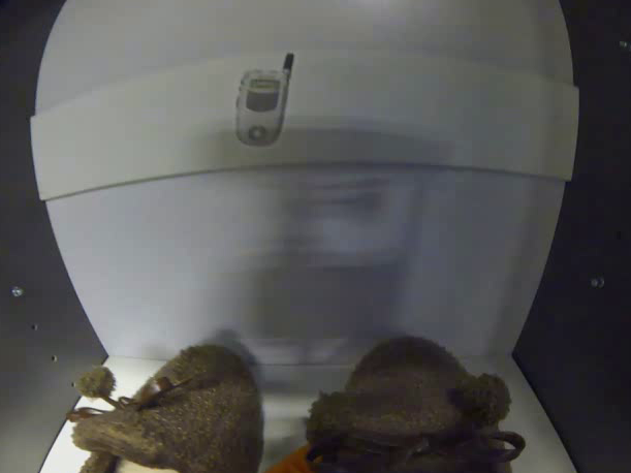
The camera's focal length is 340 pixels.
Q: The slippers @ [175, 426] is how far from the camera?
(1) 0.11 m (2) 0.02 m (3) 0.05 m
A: 1
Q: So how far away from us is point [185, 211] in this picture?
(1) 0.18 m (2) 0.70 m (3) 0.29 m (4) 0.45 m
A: 1
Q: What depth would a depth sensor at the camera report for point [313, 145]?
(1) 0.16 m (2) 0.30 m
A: 1
